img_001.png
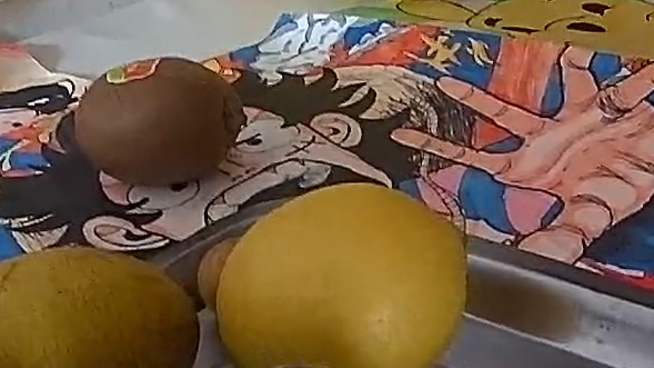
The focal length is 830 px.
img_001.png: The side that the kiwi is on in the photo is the left.
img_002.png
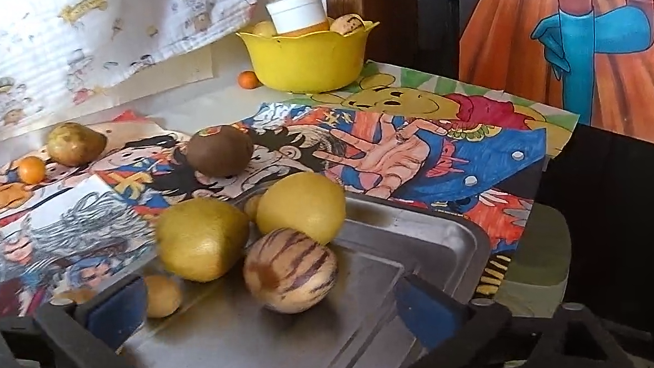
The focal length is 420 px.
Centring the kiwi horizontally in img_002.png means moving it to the right.
